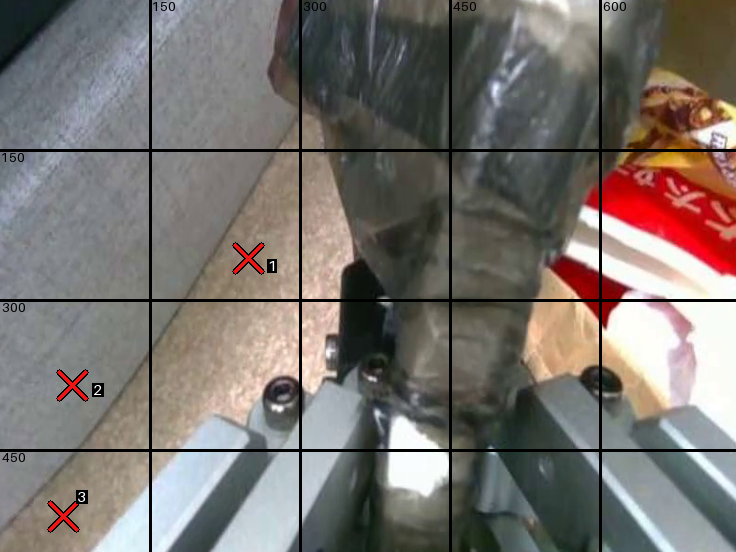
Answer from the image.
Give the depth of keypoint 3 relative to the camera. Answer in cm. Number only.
30.6
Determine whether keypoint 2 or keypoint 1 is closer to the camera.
keypoint 2
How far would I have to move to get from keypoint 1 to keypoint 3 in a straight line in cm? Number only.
18.8
